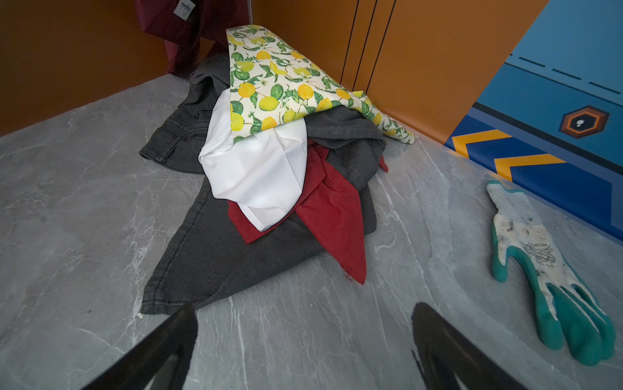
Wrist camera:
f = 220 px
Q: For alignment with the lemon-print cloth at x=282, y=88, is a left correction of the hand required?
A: Yes
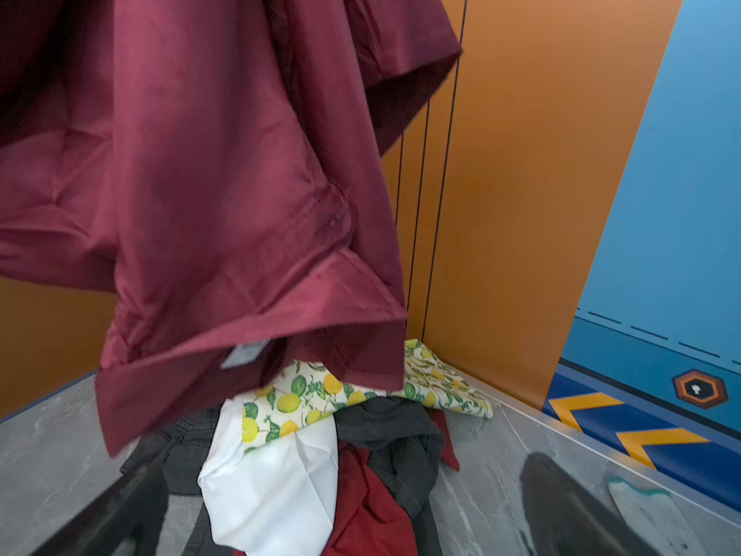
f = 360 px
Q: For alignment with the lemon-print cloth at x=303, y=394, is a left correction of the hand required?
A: Yes
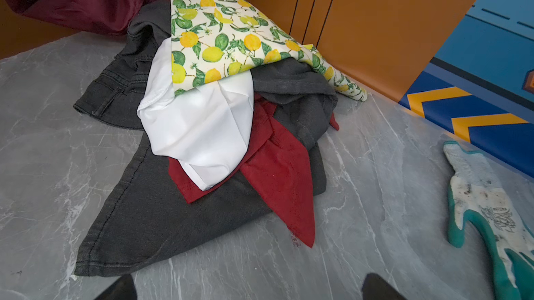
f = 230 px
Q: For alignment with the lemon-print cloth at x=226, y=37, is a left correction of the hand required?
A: Yes
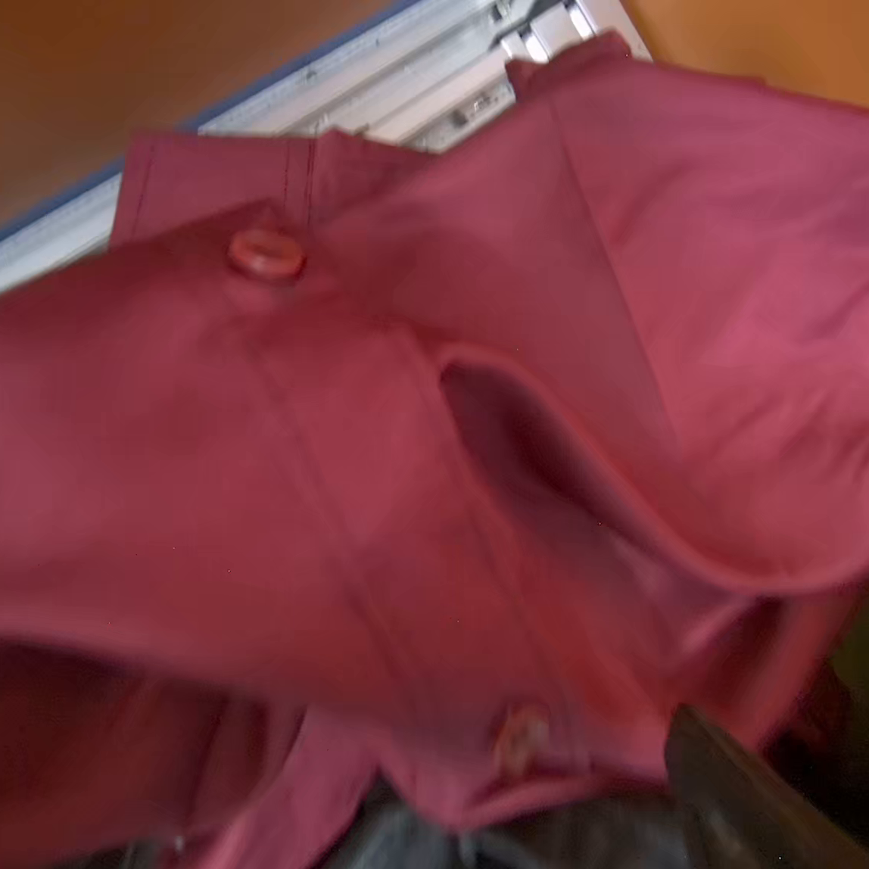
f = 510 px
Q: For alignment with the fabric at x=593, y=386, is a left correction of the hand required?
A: No
